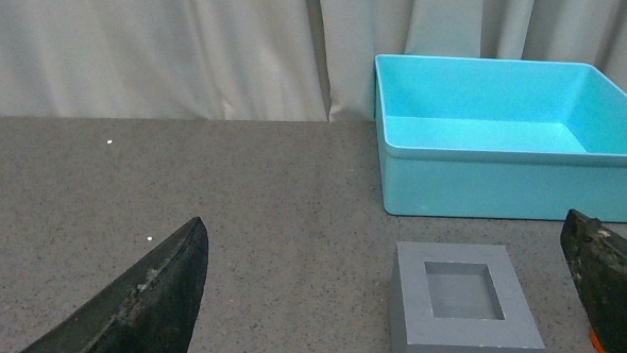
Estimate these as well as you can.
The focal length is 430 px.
Sideways move to line up with the square-recess cube near (465,339), please. I need it in cm. Answer in JSON. Use signs: + is right.
=> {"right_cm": 7.4}
What forward advance puts the fingertips level with the square-recess cube near (465,339) in cm? Answer in JSON.
=> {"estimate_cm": 10.0}
wrist view, how much up or down to line the jaws with the square-recess cube near (465,339) in cm? Answer in JSON. Count down as positive.
=> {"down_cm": 18.2}
